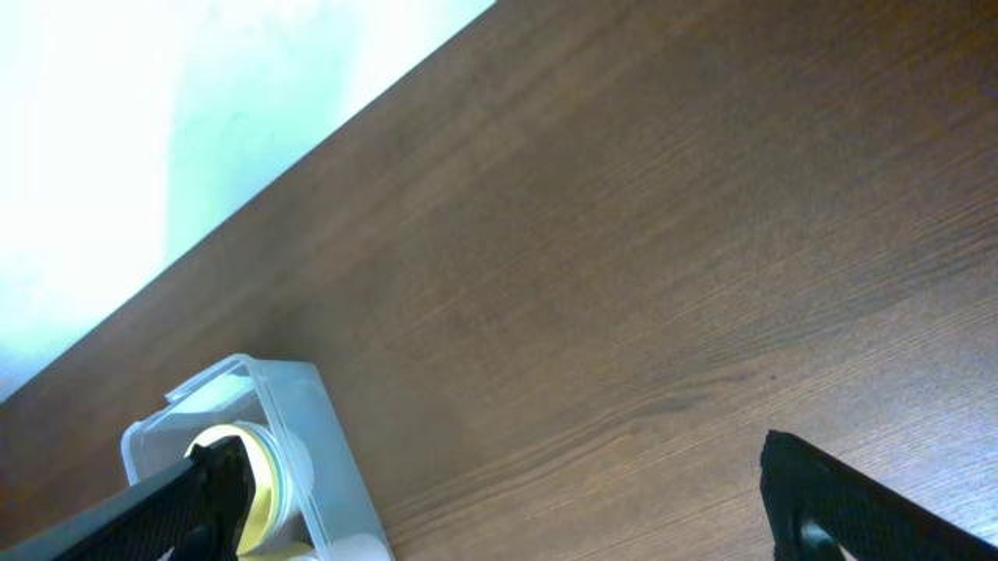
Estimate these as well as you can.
Measured left/right from the fingertips, the container @ (265, 391) sits 20.4 centimeters to the left.
In the pointing direction, the distance still to close between the jaws and the container @ (265, 391) is 29.0 centimeters.
